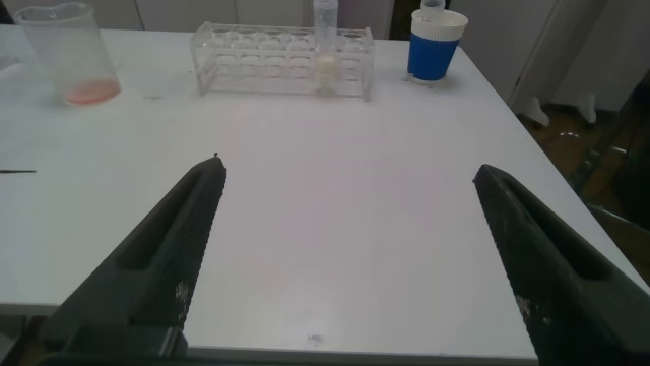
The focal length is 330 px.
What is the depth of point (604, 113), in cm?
173.0
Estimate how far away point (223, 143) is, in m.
0.38
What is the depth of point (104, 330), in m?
0.06
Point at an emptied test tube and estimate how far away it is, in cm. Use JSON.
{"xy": [328, 72], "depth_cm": 44.4}
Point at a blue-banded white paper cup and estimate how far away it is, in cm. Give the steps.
Location: (437, 35)
Opposite edges: (411, 43), (456, 47)
Size in pixels = √((456 - 411)² + (47 - 43)²) = 45 px
True size ≈ 6.4 cm
Depth = focal length · true size / size in pixels = 330 · 6.4 / 45 = 46.9 cm
